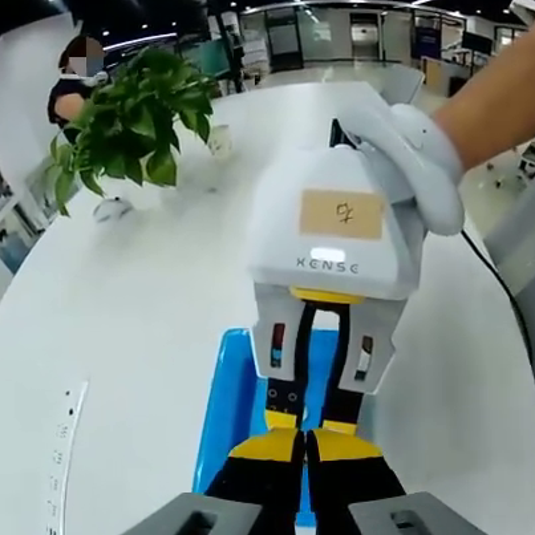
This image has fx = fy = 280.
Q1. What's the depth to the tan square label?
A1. Approximately 8.4 cm

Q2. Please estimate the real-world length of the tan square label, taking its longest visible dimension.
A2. Approximately 2.5 cm

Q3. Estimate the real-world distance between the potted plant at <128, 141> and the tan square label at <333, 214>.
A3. Approximately 47.0 cm

